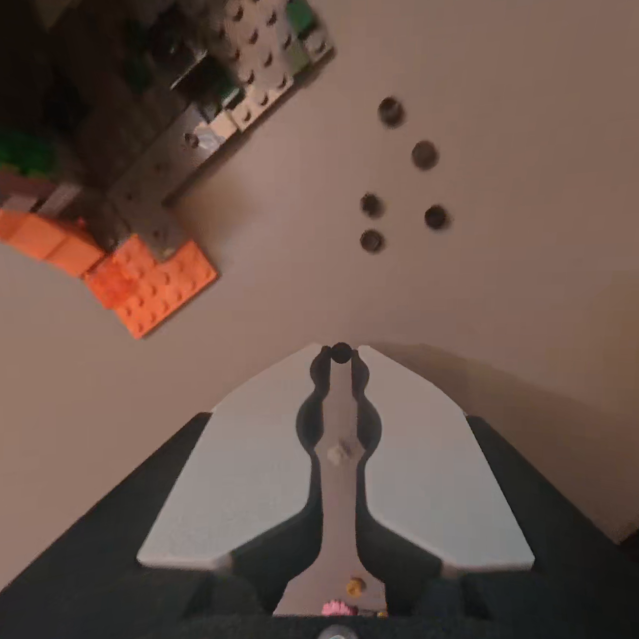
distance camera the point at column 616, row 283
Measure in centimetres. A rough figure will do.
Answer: 14 centimetres
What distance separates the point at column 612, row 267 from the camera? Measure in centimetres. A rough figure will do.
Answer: 14 centimetres
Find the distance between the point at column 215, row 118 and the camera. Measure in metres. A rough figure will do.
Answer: 0.16 metres
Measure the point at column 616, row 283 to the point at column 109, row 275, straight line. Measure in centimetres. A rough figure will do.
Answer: 19 centimetres
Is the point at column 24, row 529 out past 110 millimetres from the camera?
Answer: yes
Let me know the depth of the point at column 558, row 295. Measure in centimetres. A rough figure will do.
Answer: 14 centimetres
